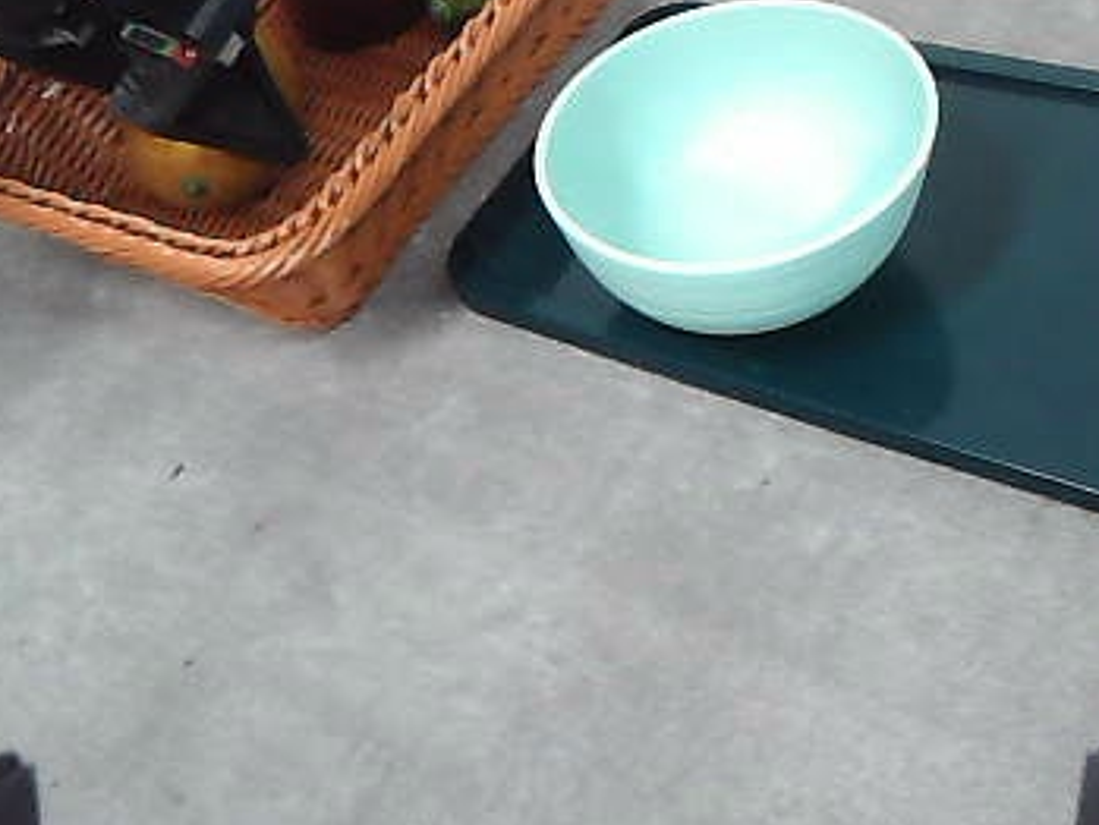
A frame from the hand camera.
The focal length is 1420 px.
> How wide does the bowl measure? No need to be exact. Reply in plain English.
It's about 12 cm across.
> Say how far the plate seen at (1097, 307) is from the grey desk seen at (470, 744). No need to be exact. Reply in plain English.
Somewhere around 22 cm.
